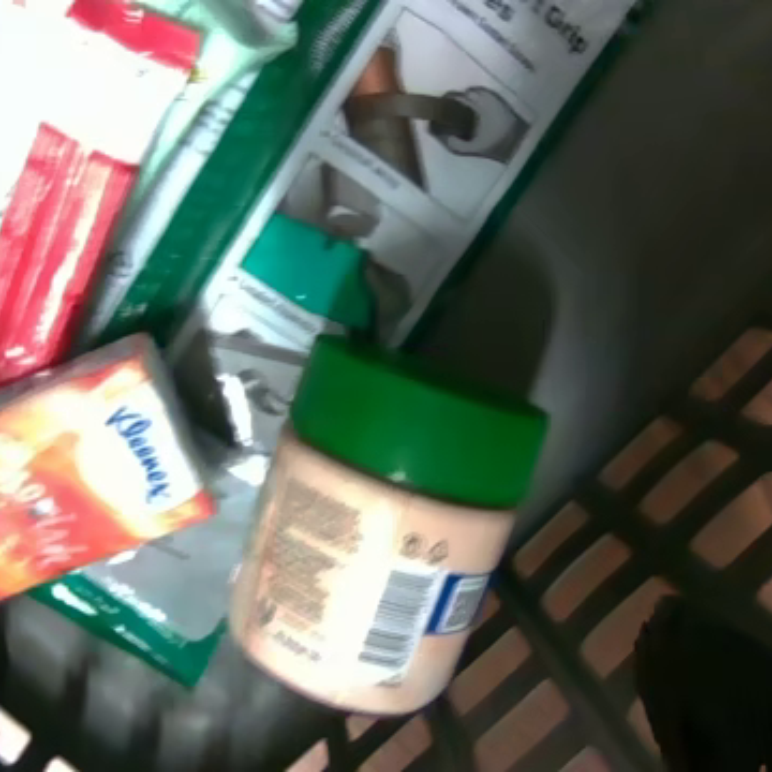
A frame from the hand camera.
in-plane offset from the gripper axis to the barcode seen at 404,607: 0.021 m to the right, 0.044 m down.
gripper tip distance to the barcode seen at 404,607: 0.070 m.
